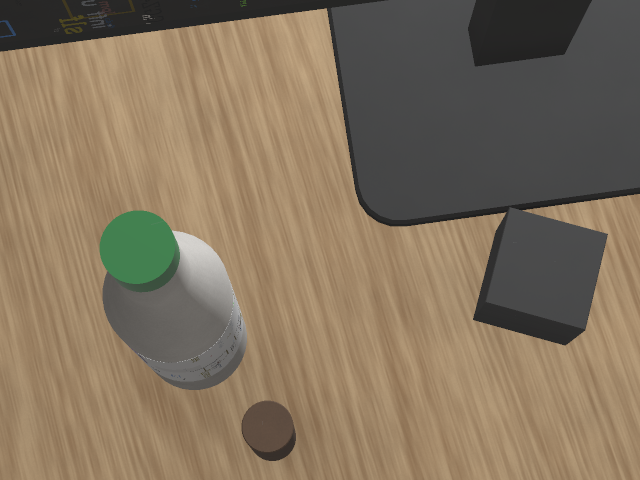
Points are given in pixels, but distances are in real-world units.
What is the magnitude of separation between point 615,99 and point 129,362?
0.33 metres

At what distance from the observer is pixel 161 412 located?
697 mm

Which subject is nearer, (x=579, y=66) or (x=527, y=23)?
(x=527, y=23)

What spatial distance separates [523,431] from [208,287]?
23.7 cm

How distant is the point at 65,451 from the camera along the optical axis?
2.270 ft

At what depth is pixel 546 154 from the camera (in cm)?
72.3

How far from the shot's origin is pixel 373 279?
0.71 m

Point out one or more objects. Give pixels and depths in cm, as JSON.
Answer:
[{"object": "bottle", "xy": [171, 301], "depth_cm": 52.5}]

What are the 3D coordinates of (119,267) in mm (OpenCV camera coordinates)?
(-79, 11, 481)

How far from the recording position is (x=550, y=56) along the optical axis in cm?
73.7

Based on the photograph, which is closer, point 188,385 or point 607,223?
point 188,385

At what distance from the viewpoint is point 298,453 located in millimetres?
692

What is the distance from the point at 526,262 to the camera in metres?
0.66

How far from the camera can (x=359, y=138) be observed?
72.5 cm

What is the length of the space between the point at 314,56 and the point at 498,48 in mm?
114

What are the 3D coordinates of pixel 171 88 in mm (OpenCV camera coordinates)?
(-91, -92, 743)

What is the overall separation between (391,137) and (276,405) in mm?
187
